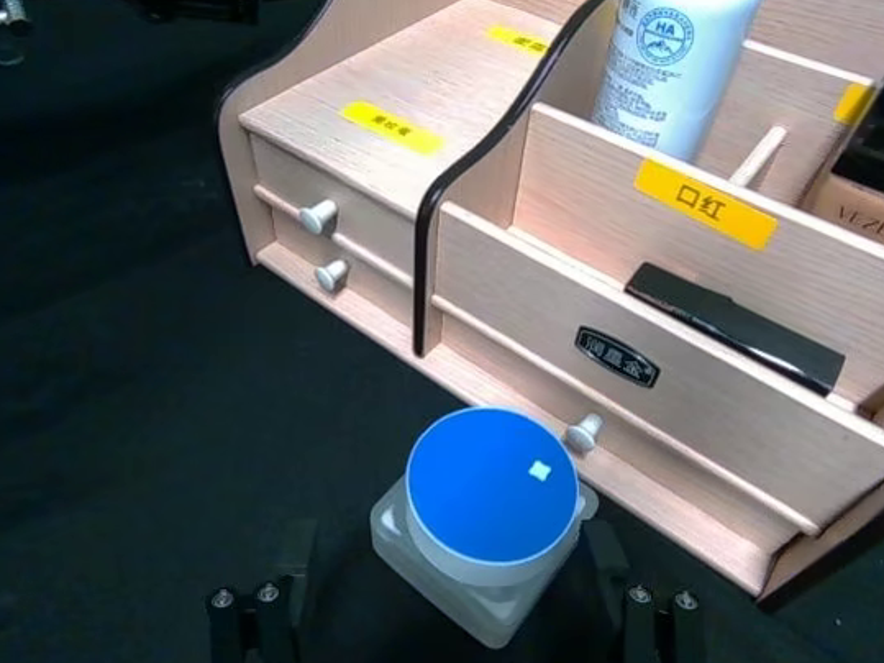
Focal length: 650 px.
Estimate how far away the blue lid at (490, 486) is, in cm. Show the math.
Real span ≈ 5.2 cm
Edge pixels: (407, 486), (578, 486)
Apparent span = 578 - 407 = 171 px
Distance from the camera = focal length · real span / apparent span = 650 · 5.2 / 171 = 19.8 cm
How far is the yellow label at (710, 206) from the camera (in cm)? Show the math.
Real span ≈ 4.9 cm
Edge pixels: (638, 171), (769, 236)
Apparent span = √((769 - 638)² + (236 - 171)²) = 146 px
Distance from the camera = focal length · real span / apparent span = 650 · 4.9 / 146 = 21.8 cm
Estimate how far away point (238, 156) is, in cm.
28.9
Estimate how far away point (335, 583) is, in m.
0.231
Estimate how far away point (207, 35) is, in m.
0.501
